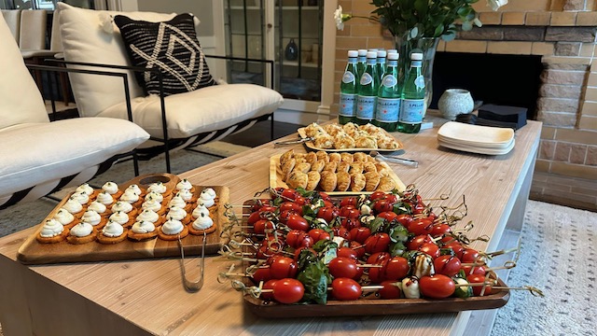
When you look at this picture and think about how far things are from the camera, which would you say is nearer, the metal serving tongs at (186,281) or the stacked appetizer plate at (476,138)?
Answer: metal serving tongs
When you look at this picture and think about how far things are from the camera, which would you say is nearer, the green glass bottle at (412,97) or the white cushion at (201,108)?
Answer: green glass bottle
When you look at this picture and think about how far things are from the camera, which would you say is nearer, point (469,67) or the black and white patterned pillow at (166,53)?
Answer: black and white patterned pillow at (166,53)
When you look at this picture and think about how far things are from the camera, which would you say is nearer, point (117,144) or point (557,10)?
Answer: point (117,144)
